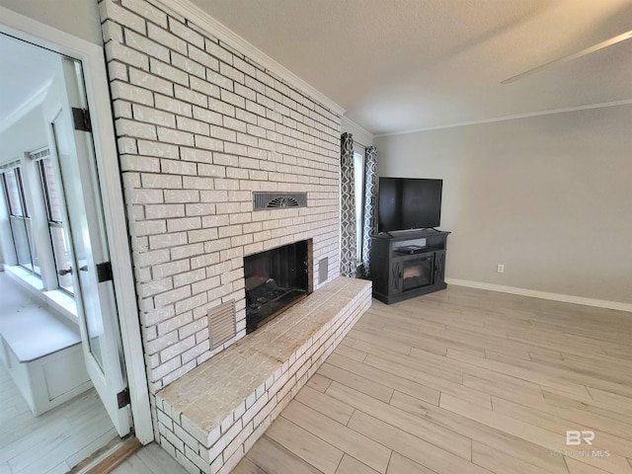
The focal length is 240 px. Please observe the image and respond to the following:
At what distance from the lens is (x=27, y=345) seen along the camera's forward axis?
181 cm

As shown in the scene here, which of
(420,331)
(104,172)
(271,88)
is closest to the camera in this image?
(104,172)

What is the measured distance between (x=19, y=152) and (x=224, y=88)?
2660 millimetres

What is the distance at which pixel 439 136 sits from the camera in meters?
3.69

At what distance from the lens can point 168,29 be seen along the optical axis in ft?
4.12

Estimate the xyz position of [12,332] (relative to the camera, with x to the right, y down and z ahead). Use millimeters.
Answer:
(-2440, 766, 1966)

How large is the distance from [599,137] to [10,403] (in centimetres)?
618

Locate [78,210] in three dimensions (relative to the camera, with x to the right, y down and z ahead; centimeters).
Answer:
(-128, -14, 132)

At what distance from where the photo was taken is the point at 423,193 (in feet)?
11.6

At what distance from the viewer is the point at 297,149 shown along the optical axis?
2.30 meters

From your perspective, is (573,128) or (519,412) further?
(573,128)

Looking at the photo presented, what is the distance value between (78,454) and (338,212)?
283cm

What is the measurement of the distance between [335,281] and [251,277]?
3.86ft

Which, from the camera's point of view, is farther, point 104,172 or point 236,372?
point 236,372

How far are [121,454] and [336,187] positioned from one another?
2.79 meters

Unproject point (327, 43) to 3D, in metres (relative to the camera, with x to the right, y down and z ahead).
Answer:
(0.08, -1.31, 1.65)

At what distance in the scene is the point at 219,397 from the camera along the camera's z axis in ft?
4.26

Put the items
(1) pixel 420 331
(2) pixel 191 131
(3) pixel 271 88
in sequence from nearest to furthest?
(2) pixel 191 131 → (3) pixel 271 88 → (1) pixel 420 331

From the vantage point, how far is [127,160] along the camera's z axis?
1137 millimetres

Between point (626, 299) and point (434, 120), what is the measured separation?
125 inches

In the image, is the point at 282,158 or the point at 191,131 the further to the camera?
the point at 282,158

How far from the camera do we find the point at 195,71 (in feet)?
4.56

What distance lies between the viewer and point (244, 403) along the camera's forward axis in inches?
50.3
